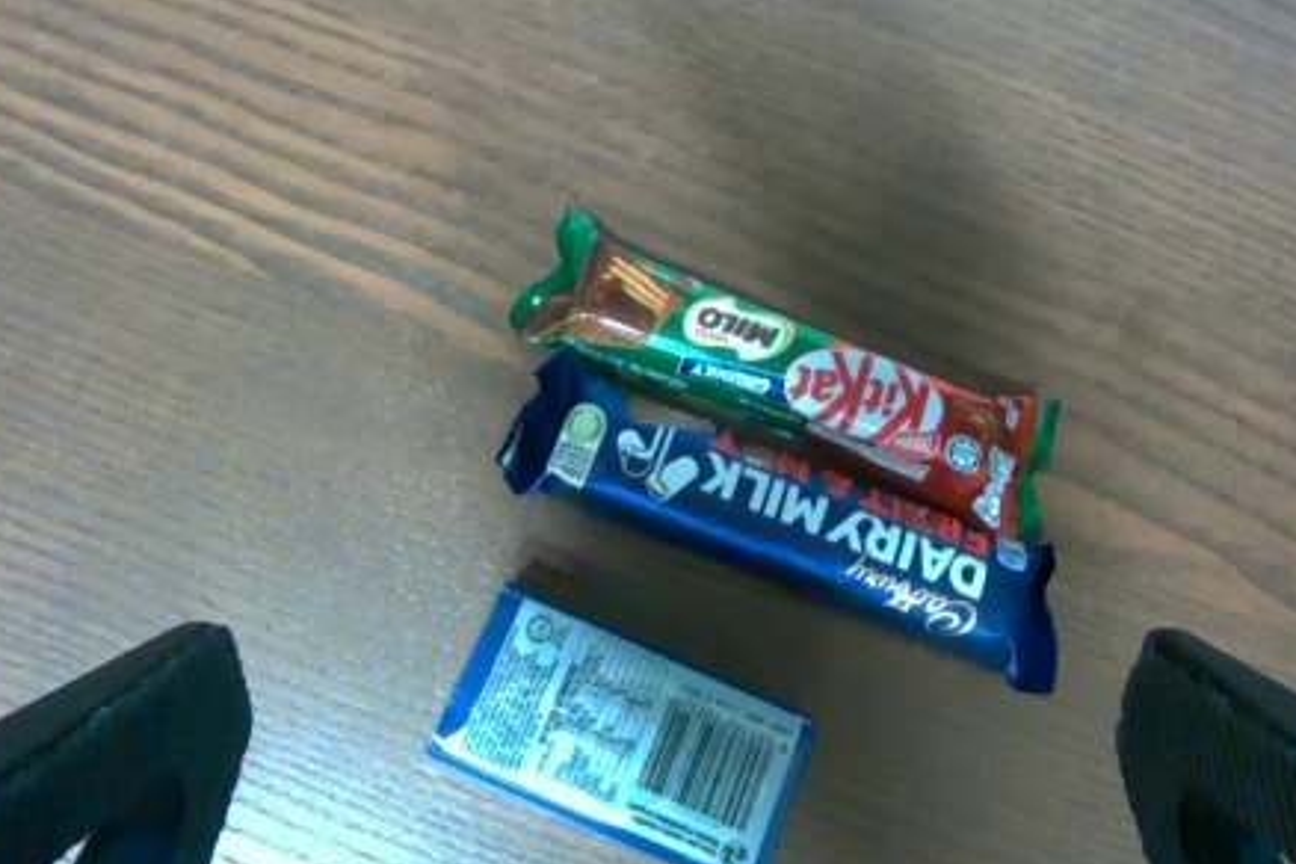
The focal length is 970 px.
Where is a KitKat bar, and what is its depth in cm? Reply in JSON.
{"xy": [889, 424], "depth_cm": 23.6}
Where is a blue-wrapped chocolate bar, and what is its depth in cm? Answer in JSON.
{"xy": [942, 578], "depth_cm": 22.9}
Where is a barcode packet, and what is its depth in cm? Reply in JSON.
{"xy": [587, 723], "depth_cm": 20.4}
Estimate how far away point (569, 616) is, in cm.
21.1
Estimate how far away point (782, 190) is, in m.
0.28
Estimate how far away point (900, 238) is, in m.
0.28
